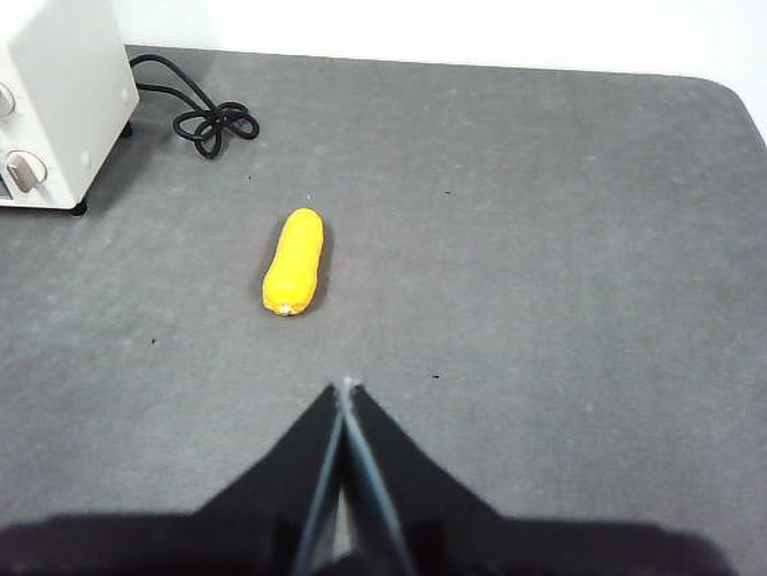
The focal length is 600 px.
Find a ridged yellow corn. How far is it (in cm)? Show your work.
Pixel: (291, 277)
Endpoints: (275, 255), (317, 270)
Size in the image = sqrt((317 - 275)**2 + (270 - 255)**2) = 45 px
Real size ~ 4.0 cm
Distance from the camera = focal length * real size / size in the image = 600 * 4.0 / 45 = 53.3 cm
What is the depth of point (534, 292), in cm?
56.5
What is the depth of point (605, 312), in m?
0.549
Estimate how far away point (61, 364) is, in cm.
50.7
